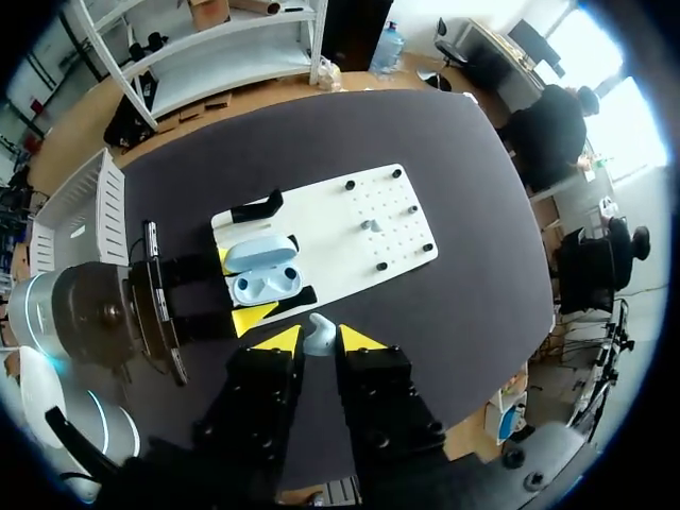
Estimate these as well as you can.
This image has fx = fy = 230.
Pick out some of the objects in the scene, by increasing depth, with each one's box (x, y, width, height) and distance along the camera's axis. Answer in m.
1. white pegboard: [211, 165, 227, 159]; 0.301 m
2. cardboard box: [157, 115, 23, 19]; 1.037 m
3. cardboard box: [180, 103, 25, 19]; 1.067 m
4. cardboard box: [204, 91, 28, 19]; 1.091 m
5. clear plastic bag: [319, 56, 23, 35]; 1.129 m

